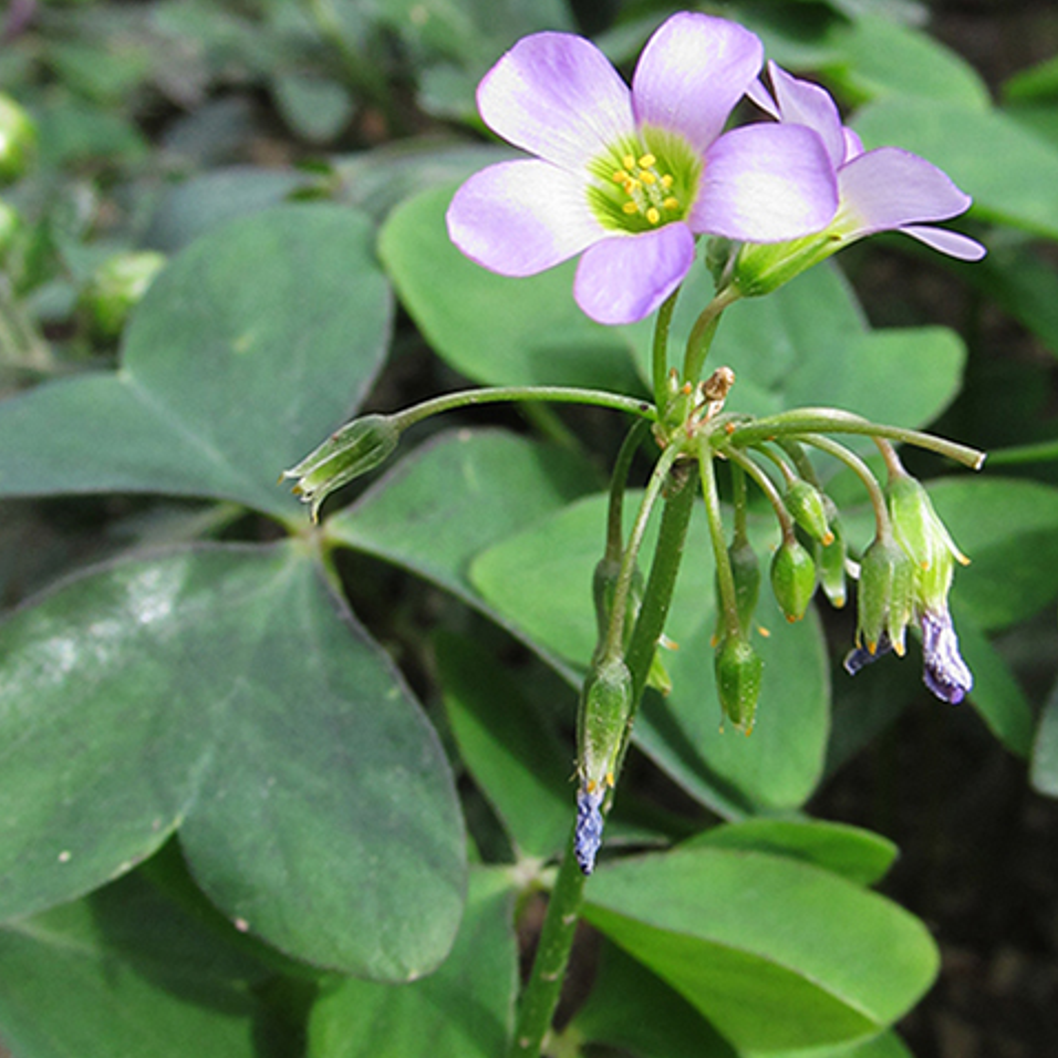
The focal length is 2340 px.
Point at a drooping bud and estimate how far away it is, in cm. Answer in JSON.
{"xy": [600, 749], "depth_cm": 12.2}
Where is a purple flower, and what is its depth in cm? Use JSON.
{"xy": [631, 167], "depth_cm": 12.2}
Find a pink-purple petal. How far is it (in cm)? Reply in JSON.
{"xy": [556, 100], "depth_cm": 11.9}
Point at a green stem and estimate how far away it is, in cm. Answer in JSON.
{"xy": [552, 983], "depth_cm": 14.0}
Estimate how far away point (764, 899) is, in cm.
15.5
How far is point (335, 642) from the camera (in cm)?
15.8
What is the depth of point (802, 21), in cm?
21.3
